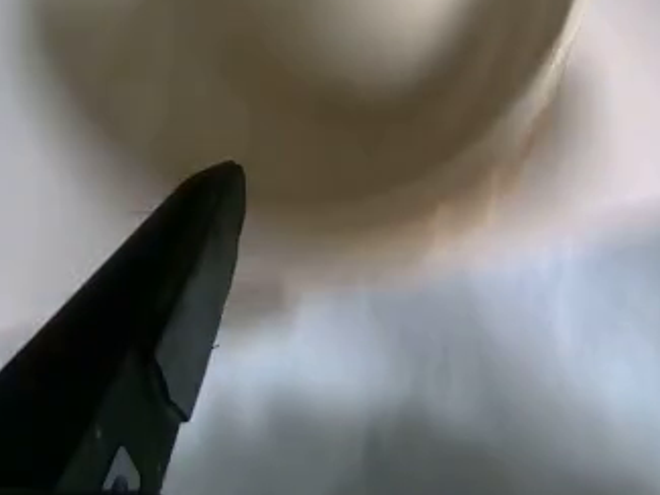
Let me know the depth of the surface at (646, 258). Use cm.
Its depth is about 53.9 centimeters.
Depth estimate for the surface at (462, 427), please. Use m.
About 0.603 meters.
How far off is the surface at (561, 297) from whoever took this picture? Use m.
Somewhere near 0.567 meters.
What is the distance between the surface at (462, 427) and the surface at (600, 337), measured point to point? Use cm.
14.9 centimeters
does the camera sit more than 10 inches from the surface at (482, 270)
yep
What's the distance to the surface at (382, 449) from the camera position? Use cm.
63.0 centimeters.
